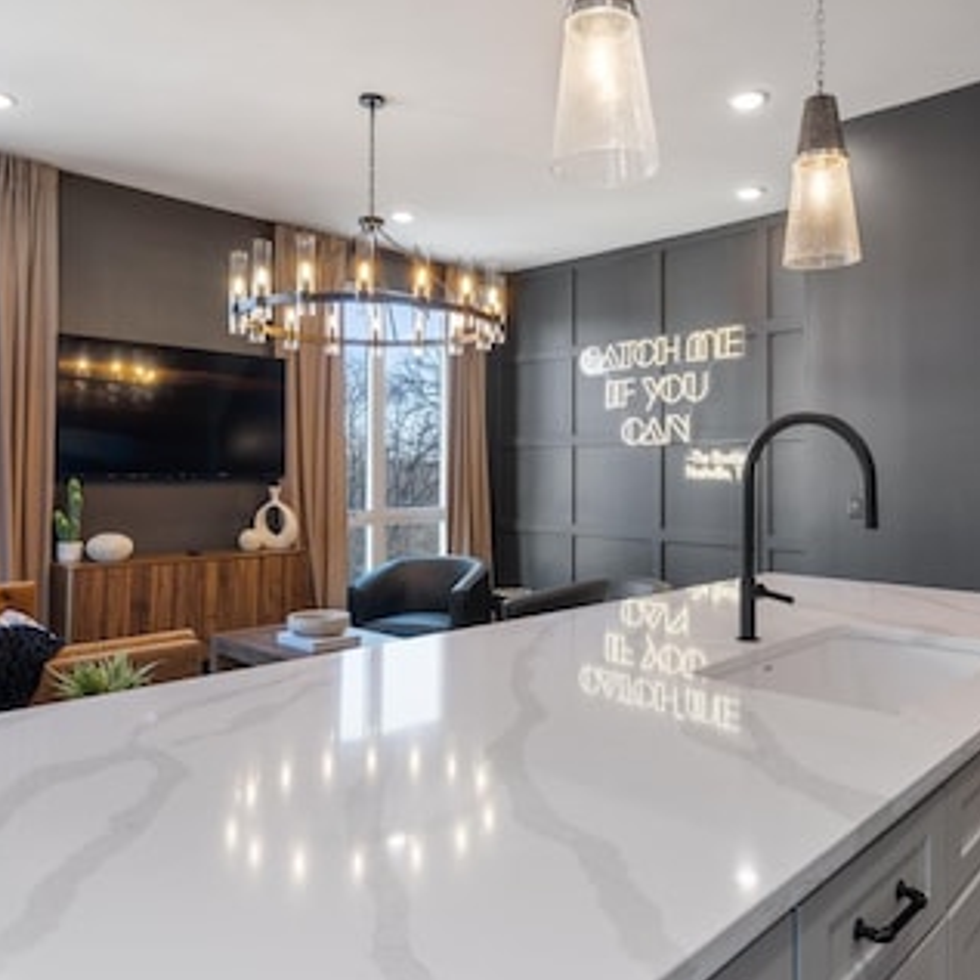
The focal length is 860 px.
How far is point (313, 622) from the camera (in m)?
3.572
